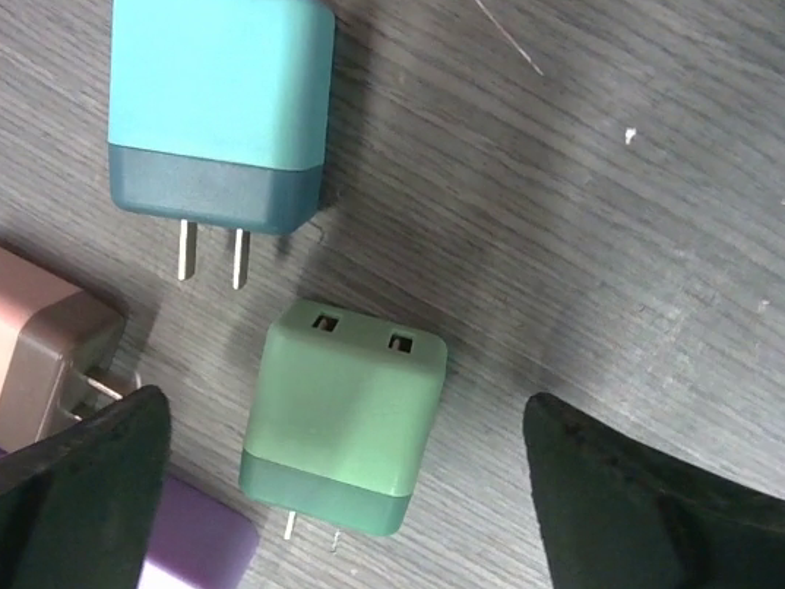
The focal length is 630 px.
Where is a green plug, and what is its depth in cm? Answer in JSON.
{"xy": [353, 369], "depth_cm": 13.5}
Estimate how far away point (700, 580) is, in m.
0.073
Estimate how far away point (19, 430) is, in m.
0.155
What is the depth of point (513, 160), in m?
0.139
